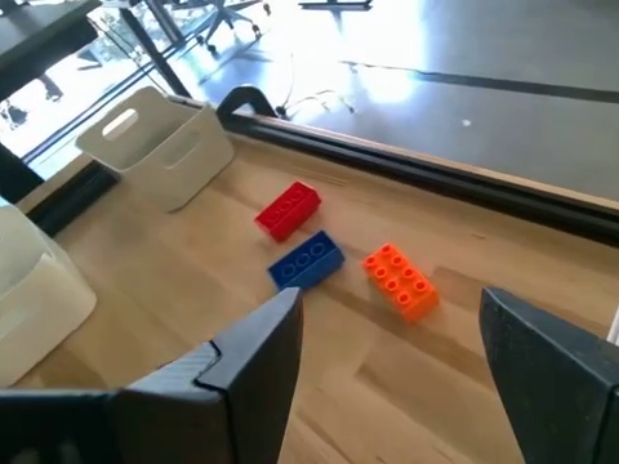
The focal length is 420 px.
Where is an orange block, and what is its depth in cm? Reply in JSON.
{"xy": [404, 285], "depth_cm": 32.7}
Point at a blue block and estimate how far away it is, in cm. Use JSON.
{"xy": [312, 262], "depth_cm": 37.9}
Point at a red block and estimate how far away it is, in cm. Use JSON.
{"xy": [292, 208], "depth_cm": 43.2}
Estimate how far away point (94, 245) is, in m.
0.540
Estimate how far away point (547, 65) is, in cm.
191.3
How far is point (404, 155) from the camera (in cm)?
43.4
